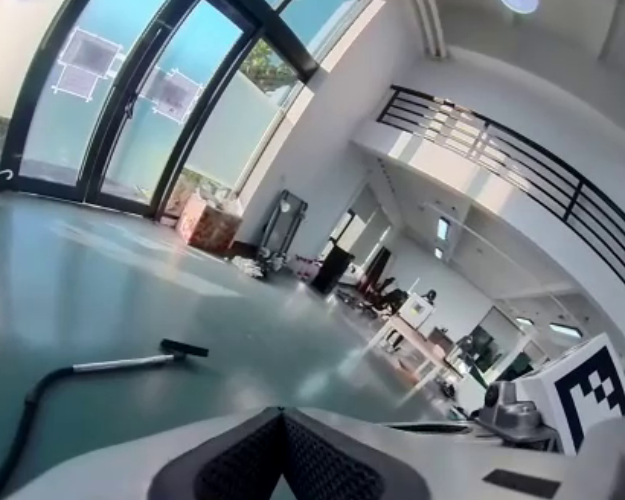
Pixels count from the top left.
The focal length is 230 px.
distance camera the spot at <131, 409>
The depth is 66 centimeters.
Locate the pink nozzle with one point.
There isn't a pink nozzle in this view.
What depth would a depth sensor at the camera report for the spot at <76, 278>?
I'd say 109 centimeters.
